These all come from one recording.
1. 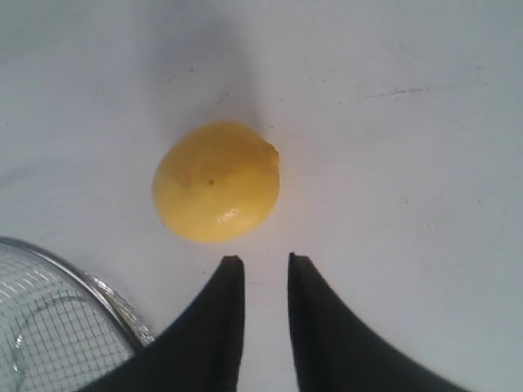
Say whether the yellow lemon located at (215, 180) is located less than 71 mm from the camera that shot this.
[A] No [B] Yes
[A] No
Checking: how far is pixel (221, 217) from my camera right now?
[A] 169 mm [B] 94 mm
[A] 169 mm
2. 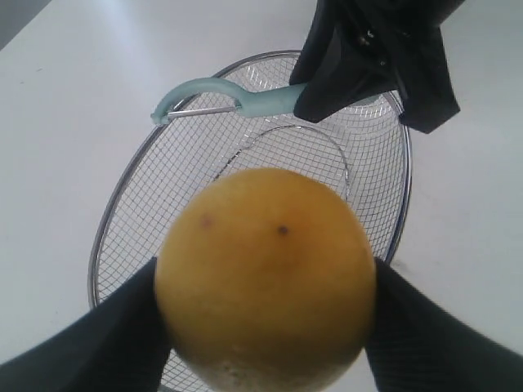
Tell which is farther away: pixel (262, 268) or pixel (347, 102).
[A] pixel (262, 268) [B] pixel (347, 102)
[B] pixel (347, 102)
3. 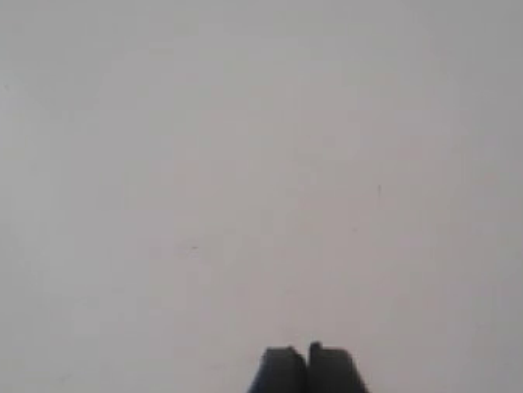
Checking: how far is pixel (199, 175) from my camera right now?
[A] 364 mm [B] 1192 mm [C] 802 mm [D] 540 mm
[A] 364 mm
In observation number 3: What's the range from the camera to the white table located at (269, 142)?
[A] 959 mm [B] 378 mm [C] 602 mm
[B] 378 mm
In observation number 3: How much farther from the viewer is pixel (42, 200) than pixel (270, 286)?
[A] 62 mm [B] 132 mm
[A] 62 mm
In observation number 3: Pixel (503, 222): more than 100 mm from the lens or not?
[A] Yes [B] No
[A] Yes
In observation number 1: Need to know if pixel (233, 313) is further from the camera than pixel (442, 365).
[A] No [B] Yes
[A] No
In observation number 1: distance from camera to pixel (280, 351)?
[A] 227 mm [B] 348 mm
[A] 227 mm
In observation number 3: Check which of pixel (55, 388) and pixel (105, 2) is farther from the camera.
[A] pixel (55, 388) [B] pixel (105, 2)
[B] pixel (105, 2)
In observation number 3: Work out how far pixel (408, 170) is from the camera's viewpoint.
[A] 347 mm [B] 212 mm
[A] 347 mm
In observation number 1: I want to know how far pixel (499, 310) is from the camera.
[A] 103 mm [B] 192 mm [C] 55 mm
[B] 192 mm
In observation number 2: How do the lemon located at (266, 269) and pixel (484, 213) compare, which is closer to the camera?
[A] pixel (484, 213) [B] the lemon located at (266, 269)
[B] the lemon located at (266, 269)
